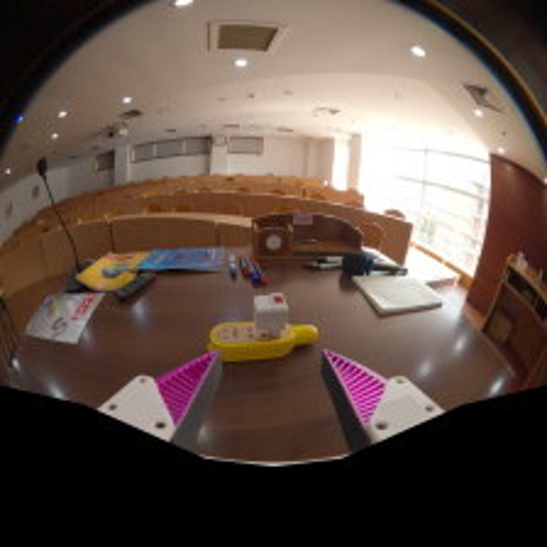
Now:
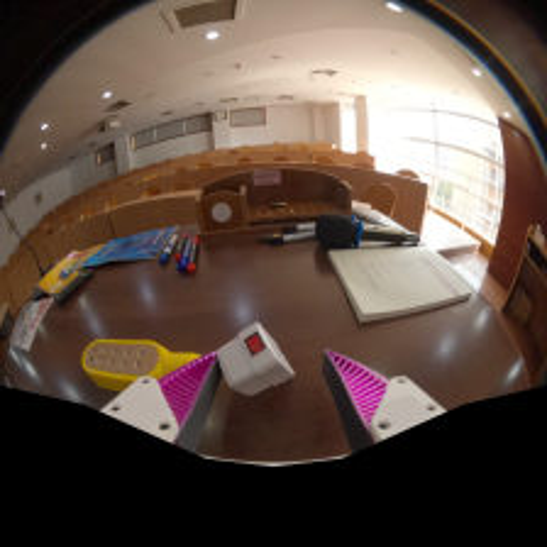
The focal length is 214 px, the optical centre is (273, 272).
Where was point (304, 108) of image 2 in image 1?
[300, 142]
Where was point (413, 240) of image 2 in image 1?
[403, 272]
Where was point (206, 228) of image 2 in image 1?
[259, 253]
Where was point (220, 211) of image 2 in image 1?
[273, 241]
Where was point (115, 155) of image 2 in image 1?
[115, 164]
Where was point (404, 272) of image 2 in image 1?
[399, 290]
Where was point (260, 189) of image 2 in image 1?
[296, 227]
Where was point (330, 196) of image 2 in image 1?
[345, 238]
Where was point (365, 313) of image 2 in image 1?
[383, 309]
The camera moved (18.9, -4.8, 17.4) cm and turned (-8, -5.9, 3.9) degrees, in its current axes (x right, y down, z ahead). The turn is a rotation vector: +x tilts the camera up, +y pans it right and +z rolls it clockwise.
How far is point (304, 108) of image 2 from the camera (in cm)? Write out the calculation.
Match in image 1: (300, 142)
Lens distortion: too large to triangulate
Depth by eye ~ 527.3 cm
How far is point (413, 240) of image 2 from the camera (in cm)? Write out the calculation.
Match in image 1: (403, 272)
Lens distortion: too large to triangulate
Depth by eye ~ 43.3 cm
